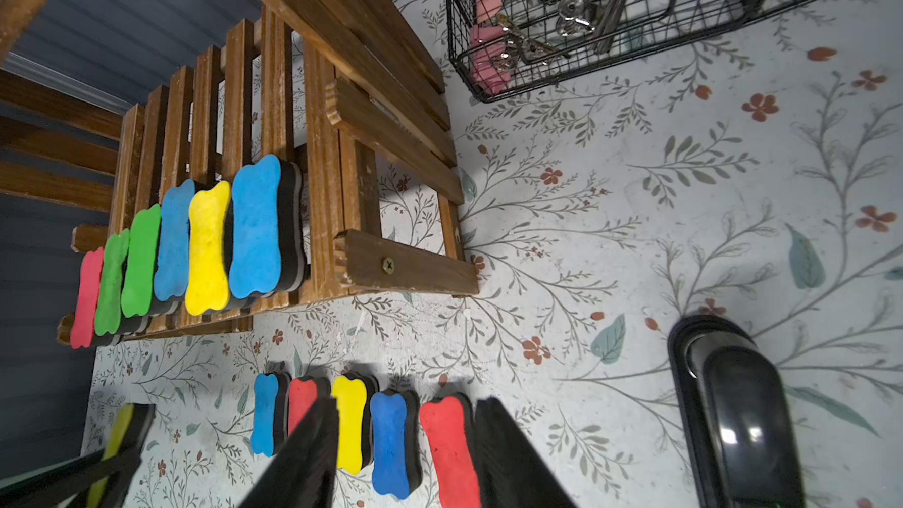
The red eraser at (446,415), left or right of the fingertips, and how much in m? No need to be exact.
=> right by 0.03 m
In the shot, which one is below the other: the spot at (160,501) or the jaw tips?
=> the spot at (160,501)
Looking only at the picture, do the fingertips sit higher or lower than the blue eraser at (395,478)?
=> higher
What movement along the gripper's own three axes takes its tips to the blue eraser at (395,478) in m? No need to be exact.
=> left by 0.01 m, down by 0.21 m, forward by 0.09 m
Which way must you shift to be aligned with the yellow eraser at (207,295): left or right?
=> left
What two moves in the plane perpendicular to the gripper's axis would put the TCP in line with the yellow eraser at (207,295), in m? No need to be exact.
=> left by 0.12 m, down by 0.03 m
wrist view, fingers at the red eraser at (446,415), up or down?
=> down
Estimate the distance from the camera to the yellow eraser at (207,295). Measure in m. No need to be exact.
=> approx. 0.19 m
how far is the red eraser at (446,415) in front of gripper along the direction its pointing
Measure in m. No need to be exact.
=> approx. 0.11 m
